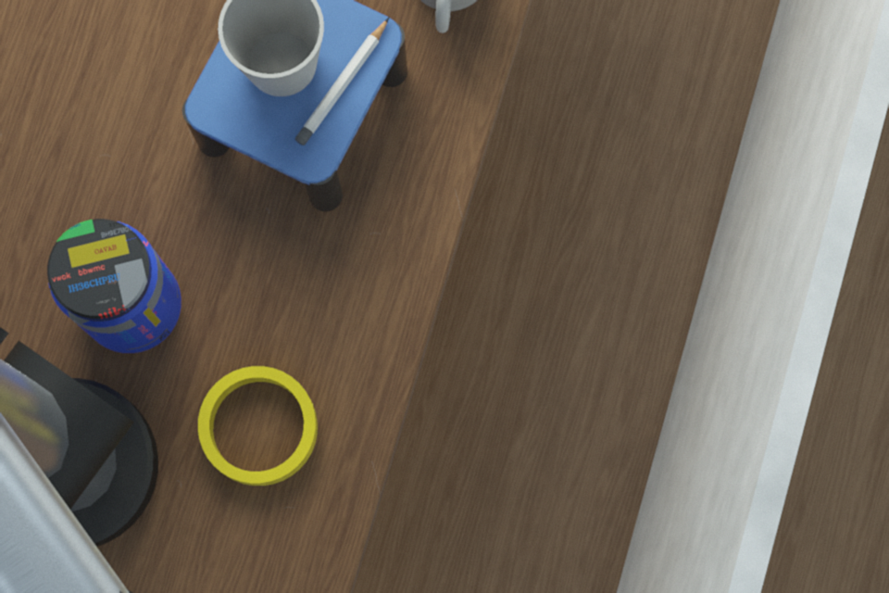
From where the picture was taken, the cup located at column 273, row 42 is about 145cm away.
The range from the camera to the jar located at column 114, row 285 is 136cm.
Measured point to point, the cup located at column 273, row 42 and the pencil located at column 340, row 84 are 7cm apart.
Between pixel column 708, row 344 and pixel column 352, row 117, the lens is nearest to pixel column 352, row 117.
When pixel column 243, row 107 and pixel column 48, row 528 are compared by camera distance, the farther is pixel column 243, row 107.
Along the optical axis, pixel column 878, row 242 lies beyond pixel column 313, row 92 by 74cm.
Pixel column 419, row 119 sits 154cm from the camera.
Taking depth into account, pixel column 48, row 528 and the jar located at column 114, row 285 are 36cm apart.
